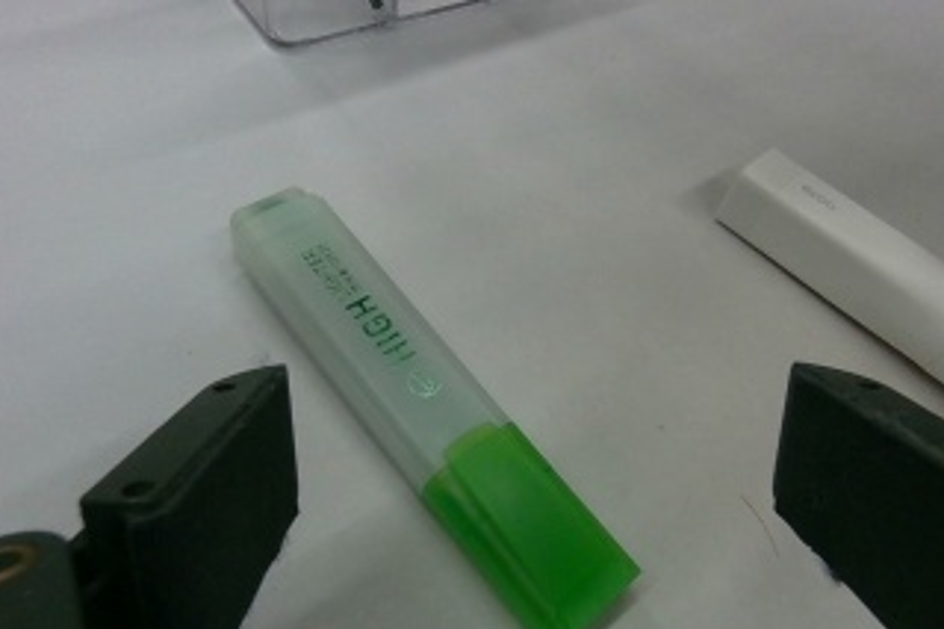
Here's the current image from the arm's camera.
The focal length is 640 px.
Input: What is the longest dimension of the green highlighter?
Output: Best guess, 4.7 in.
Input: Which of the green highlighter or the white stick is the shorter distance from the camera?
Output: The green highlighter, I think.
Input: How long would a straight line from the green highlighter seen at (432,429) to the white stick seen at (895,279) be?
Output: approx 5.0 in
